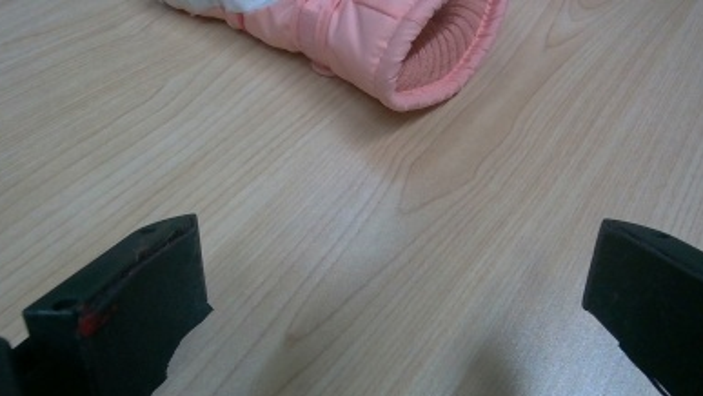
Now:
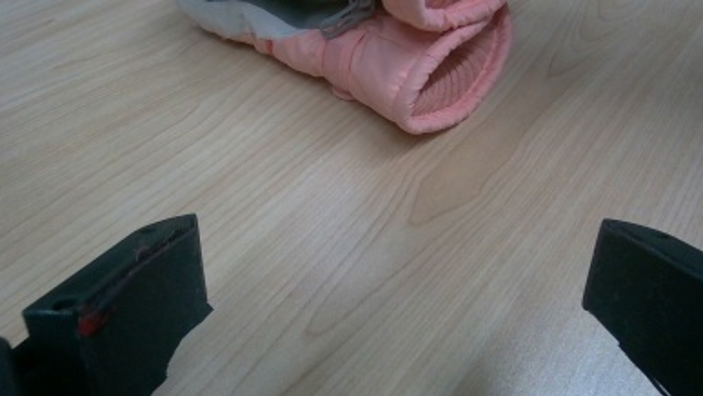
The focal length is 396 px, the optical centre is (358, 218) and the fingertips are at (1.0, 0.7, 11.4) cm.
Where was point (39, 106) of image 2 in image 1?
out of view
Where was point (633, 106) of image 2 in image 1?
[636, 78]
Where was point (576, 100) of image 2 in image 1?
[576, 73]
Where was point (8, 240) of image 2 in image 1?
out of view
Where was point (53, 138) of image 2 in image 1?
[1, 124]
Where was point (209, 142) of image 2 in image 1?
[178, 125]
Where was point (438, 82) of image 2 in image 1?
[425, 52]
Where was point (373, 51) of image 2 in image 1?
[350, 19]
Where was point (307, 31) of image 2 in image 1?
[280, 1]
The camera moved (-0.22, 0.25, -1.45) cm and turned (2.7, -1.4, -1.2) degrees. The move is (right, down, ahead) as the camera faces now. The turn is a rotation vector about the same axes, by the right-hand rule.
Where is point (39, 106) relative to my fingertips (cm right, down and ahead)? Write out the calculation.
Same point in image 1: out of view, so can't triangulate
Depth ≈ 20.9 cm
Right of the camera ≈ -17.1 cm
Down from the camera ≈ -6.0 cm
Offset = (right, down, depth) − fingertips = (-17.1, -6.0, 20.9) − (1.0, 0.7, 11.4) = (-18.1, -6.7, 9.5) cm
If I closed now, would that point be between the fingertips? no
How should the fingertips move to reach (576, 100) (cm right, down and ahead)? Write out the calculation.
Same point in image 1: (576, 73)
Lens distortion: small
With the camera's turn undone = (576, 73) rotated by (-2.7, 1.4, 1.2) degrees = (588, 97)
Disparity in x = 588 − 576 = 12 px
Pixels from centre = 588 − 358 = 230 px
Depth = (focal length × move right − pixels from centre × move ahead) / disparity = (396 × (-0.22) − 230 × (-1.45)) / 12 = (-87.12 − (-333.5)) / 12 = 246.38 / 12 = 20.5 cm
Right of the camera ≈ 11.4 cm
Down from the camera ≈ -6.2 cm
Offset = (right, down, depth) − fingertips = (11.4, -6.2, 20.5) − (1.0, 0.7, 11.4) = (10.4, -6.9, 9.1) cm
If I closed now, would that point be between the fingertips? no
